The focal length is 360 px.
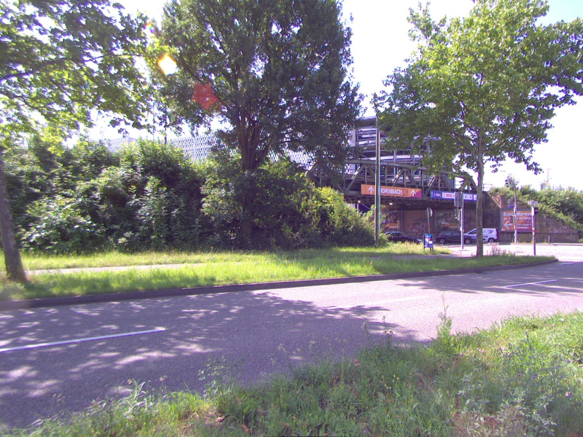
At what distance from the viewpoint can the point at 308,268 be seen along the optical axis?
11.2m

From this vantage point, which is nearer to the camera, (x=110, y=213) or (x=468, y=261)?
(x=468, y=261)

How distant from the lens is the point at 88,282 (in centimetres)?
846

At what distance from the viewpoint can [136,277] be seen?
367 inches

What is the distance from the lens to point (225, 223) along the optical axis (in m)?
23.5

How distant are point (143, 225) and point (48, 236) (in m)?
4.33

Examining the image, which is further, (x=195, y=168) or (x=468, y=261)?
(x=195, y=168)

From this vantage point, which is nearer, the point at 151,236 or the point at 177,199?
the point at 151,236

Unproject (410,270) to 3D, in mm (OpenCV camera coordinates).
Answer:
(4187, 1753, 12409)

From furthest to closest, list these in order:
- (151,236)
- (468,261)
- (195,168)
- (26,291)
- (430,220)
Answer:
(430,220), (195,168), (151,236), (468,261), (26,291)

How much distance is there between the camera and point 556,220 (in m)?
43.5

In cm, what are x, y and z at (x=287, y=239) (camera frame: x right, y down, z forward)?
(-23, 133, 2365)

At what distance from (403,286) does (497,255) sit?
374 inches

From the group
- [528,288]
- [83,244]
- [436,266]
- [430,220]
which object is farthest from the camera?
[430,220]

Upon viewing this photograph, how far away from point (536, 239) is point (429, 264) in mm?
32326

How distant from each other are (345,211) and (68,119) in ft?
63.7

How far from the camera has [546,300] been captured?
7.39 meters

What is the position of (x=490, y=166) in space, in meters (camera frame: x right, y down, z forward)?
(11.69, -2.92, 20.58)

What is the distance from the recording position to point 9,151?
75.1 ft

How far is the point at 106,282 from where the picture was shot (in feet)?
28.0

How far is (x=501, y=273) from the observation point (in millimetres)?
12338

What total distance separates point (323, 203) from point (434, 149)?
32.7ft

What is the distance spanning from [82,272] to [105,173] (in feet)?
44.4
